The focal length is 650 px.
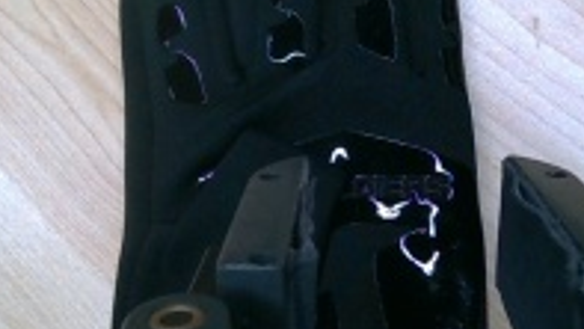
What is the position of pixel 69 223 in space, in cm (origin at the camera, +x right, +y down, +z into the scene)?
(-6.3, 1.7, 19.2)

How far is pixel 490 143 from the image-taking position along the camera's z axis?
0.590 ft

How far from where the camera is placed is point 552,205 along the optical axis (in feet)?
0.270

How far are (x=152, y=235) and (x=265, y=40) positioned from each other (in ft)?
0.199

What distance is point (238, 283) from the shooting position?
2.90 inches

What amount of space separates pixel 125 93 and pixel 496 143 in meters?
0.107

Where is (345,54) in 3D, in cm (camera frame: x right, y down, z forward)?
(1.5, -2.9, 17.2)

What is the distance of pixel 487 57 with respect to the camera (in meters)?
0.185

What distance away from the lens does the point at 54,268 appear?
7.48 inches

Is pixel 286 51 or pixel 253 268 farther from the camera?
pixel 286 51

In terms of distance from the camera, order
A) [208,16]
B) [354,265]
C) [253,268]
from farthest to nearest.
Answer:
[208,16] > [354,265] > [253,268]

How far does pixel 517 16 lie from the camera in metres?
0.186

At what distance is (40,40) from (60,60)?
1.0 centimetres

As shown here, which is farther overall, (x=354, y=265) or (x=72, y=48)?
(x=72, y=48)

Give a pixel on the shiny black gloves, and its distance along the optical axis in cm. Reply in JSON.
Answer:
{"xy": [318, 137], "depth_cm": 17.0}

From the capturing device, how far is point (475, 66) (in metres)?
0.185

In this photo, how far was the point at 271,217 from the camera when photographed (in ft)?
0.279

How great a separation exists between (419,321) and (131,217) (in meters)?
0.083
